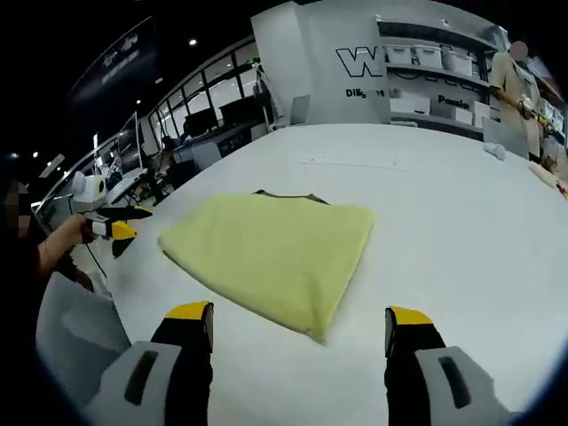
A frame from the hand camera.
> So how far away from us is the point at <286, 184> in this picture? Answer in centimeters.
The point at <286, 184> sits about 41.9 cm away.
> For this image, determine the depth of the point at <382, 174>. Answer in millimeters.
The camera is 377 mm from the point at <382, 174>.
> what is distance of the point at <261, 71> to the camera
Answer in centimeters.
189.2 cm from the camera.
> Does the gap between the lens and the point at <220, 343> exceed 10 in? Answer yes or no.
No
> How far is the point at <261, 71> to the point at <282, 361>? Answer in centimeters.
Roughly 282.5 cm in a straight line.
